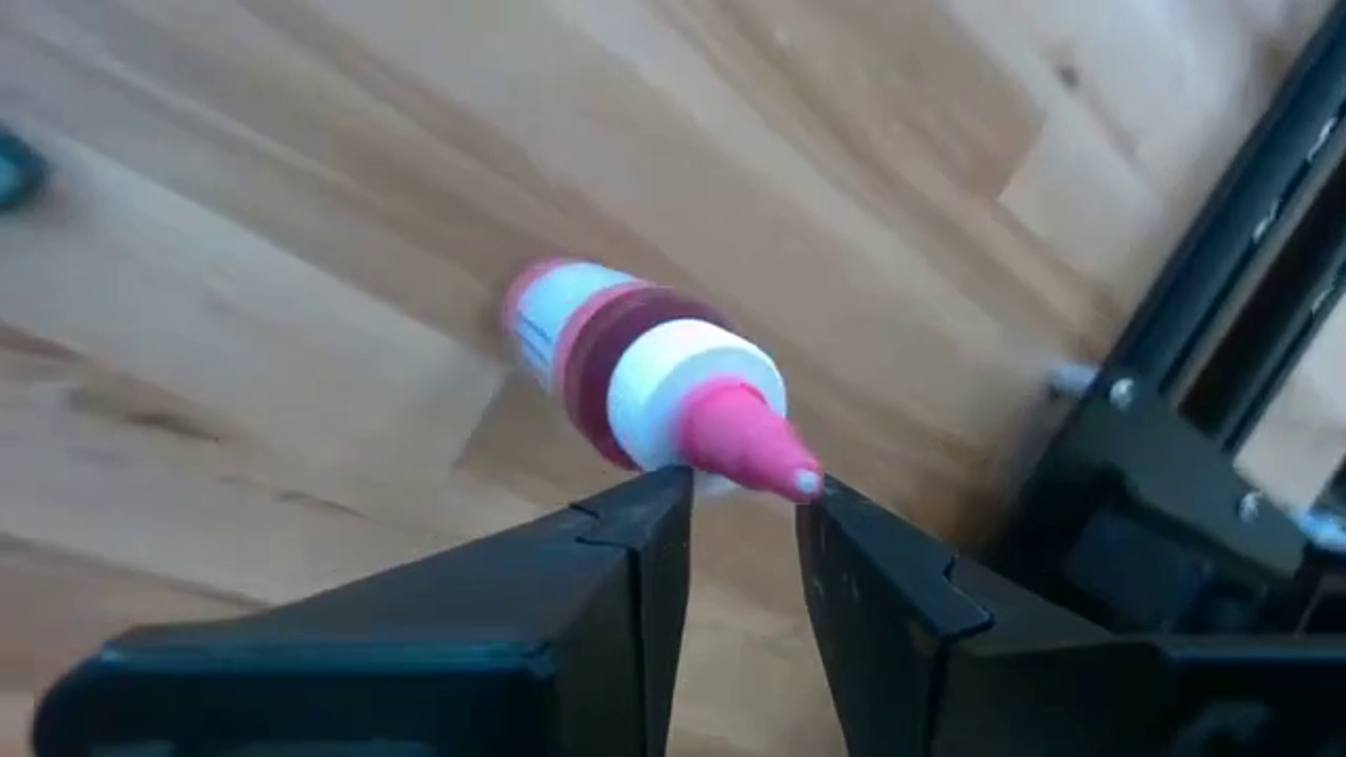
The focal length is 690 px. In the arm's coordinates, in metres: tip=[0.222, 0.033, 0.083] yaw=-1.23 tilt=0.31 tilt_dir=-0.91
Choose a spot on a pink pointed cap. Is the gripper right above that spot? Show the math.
Pink pointed cap: pixel (741, 442)
Going straight down, the gripper lands at: (622, 351)
Gap right in the picture: about -0.004 m
Gap up in the picture: about 0.010 m (measured parallel to the ground, though from here the point appears below the landing spot)
Picture right, in the arm's axes = (cos(yaw), sin(yaw)) = (cos(-1.23), sin(-1.23)) = (0.334, -0.942)
Picture up, in the arm's axes = (-sin(yaw), cos(yaw)) = (0.942, 0.334)
Move = gap right * picture right + gap up * picture up = -0.004 * (0.334, -0.942) + 0.010 * (0.942, 0.334) = (0.008, 0.007) m
Goal = tip + move = (0.222, 0.033) + (0.008, 0.007) = (0.230, 0.040) m
Distance to move = sqrt(0.008^2 + 0.007^2) = 0.011 m
Lined up (within 0.02 m)? 0.011 < 0.02, so yes
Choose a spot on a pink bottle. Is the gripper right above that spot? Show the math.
Pink bottle: pixel (665, 385)
Going straight down, the gripper lands at: (622, 351)
Gap right in the picture: about -0.011 m (measured parallel to the ground, though from here the point appears right of the landing spot)
Gap up in the picture: about 0.016 m (measured parallel to the ground, though from here the point appears below the landing spot)
Picture right, in the arm's axes = (cos(yaw), sin(yaw)) = (cos(-1.23), sin(-1.23)) = (0.334, -0.942)
Picture up, in the arm's axes = (-sin(yaw), cos(yaw)) = (0.942, 0.334)
Move = gap right * picture right + gap up * picture up = -0.011 * (0.334, -0.942) + 0.016 * (0.942, 0.334) = (0.011, 0.016) m
Goal = tip + move = (0.222, 0.033) + (0.011, 0.016) = (0.233, 0.049) m
Distance to move = sqrt(0.011^2 + 0.016^2) = 0.019 m
Lined up (within 0.02 m)? 0.019 < 0.02, so yes
